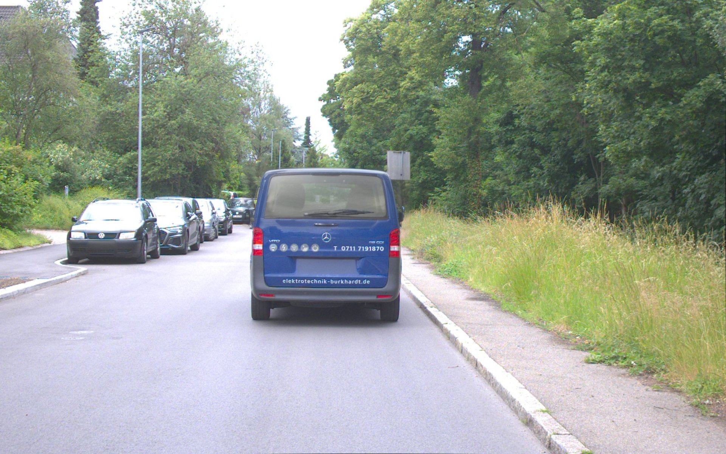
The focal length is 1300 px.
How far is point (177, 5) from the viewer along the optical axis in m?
72.0

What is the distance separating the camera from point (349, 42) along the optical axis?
78126 millimetres

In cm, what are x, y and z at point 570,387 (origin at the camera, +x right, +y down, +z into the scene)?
(166, 130, 1025)

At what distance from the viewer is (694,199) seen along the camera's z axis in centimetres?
4107

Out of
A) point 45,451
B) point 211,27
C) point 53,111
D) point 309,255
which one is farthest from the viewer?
point 211,27

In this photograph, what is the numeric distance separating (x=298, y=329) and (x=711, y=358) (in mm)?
6273

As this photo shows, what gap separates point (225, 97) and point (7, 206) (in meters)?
43.3

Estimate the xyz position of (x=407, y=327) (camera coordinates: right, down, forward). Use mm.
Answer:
(573, 1285, 15917)

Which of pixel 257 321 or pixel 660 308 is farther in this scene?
pixel 257 321

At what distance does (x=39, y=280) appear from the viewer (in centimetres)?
2211

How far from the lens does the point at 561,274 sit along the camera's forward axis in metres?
19.1

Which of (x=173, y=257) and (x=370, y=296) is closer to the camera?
(x=370, y=296)

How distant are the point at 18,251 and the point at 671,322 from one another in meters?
21.4

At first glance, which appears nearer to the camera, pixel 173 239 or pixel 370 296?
pixel 370 296

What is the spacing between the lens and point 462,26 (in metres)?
45.9

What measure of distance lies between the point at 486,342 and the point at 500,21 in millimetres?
32405

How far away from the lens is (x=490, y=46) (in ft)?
157

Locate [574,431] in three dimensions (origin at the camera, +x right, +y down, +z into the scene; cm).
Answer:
(135, 131, 818)

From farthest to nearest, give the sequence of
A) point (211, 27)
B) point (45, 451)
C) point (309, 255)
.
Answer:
1. point (211, 27)
2. point (309, 255)
3. point (45, 451)

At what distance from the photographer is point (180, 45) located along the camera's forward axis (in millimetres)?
75075

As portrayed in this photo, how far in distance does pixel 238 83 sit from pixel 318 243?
189ft

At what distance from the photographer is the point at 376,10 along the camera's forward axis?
78424 millimetres

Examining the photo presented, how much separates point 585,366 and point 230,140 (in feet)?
199
